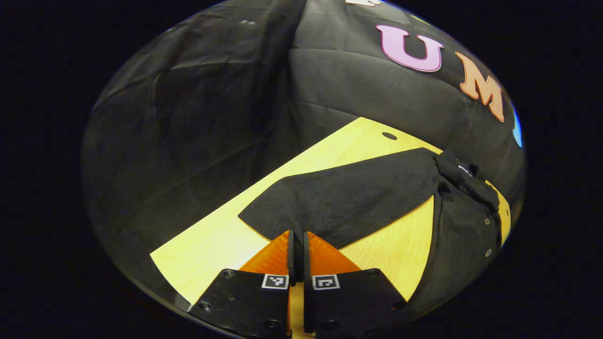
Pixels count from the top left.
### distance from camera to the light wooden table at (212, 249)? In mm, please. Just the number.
102

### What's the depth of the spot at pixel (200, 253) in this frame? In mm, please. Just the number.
95

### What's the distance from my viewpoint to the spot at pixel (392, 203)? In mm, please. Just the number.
165

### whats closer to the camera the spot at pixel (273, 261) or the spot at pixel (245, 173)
spot at pixel (273, 261)

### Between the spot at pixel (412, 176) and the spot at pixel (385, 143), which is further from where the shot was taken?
spot at pixel (385, 143)

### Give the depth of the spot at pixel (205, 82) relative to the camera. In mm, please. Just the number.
270

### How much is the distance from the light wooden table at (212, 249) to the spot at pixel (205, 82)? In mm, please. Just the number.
432

